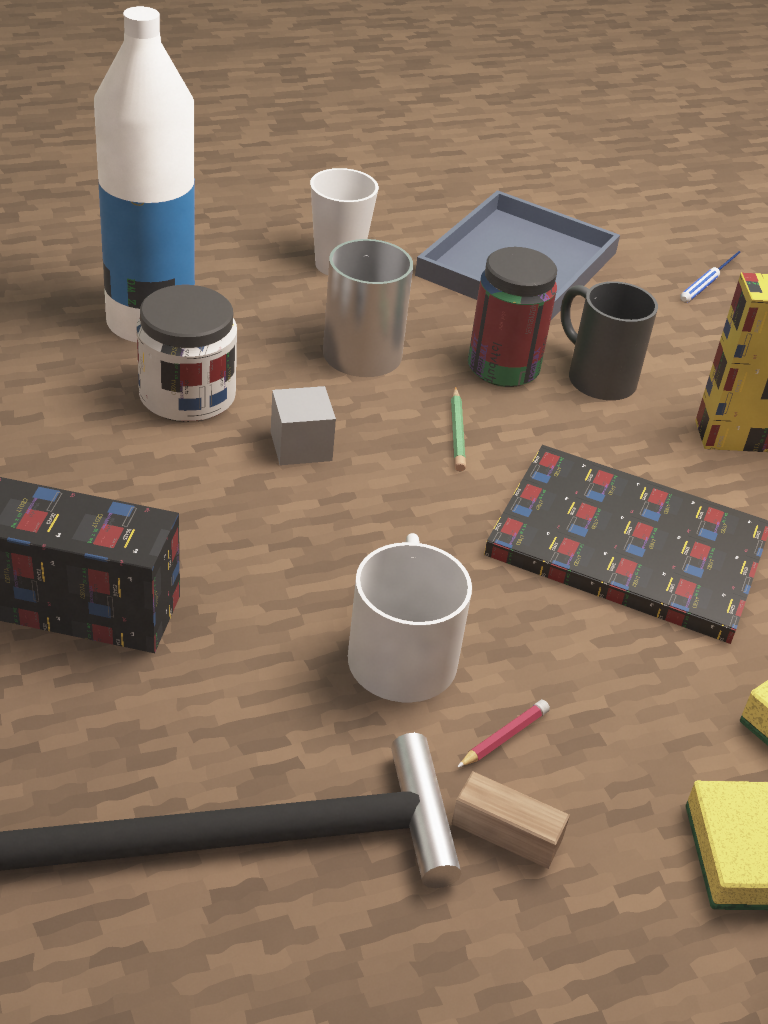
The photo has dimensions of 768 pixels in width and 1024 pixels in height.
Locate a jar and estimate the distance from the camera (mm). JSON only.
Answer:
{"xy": [186, 353], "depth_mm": 1189}

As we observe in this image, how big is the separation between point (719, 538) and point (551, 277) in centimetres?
29.2

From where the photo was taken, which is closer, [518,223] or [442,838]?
[442,838]

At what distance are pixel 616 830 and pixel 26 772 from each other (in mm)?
414

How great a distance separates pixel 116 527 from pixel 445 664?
26.4 centimetres

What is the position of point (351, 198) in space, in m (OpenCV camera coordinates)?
(-0.035, -0.335, 1.447)

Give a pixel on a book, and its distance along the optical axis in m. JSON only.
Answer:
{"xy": [631, 542], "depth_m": 1.151}

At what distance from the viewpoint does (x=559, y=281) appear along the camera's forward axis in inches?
58.25

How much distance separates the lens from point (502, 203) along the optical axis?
62.11 inches

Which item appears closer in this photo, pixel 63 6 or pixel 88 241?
pixel 88 241

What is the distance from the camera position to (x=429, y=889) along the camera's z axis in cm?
90.1

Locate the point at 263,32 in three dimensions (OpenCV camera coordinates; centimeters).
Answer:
(-17.0, -67.6, 190.9)

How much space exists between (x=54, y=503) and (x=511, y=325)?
0.481 meters

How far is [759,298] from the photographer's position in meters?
1.173

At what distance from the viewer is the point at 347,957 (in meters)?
0.859

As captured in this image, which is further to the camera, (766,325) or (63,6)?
(63,6)

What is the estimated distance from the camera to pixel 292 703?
3.309ft

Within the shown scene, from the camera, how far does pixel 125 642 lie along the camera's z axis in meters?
1.030

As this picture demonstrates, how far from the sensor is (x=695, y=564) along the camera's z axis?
1.137 metres
